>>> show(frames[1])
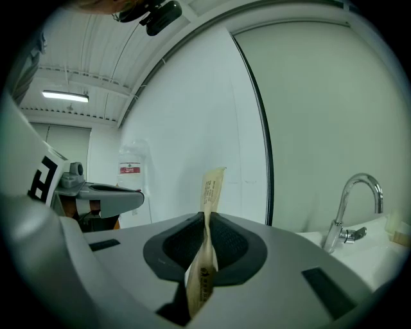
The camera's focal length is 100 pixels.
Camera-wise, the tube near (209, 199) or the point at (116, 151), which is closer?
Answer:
tube near (209, 199)
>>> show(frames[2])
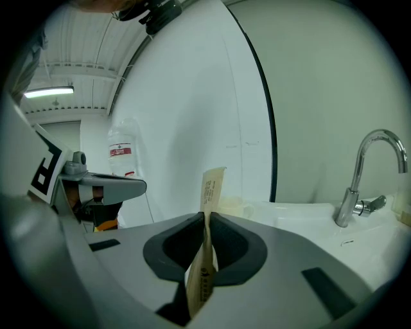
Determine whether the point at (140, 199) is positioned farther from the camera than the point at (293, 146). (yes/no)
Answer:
yes
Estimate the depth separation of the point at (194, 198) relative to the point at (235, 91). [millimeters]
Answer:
167
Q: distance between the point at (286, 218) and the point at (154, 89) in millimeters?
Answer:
1033
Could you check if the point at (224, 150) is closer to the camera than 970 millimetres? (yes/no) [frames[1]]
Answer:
yes
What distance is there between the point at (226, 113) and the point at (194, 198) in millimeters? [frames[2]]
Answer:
392
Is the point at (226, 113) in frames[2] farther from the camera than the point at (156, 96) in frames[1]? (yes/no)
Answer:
no
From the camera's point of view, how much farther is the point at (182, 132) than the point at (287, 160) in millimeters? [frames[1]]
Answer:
278
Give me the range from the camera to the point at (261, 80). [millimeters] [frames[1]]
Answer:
366
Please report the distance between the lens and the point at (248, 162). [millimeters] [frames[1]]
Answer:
348
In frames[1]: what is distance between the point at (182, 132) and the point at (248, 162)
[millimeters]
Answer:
430
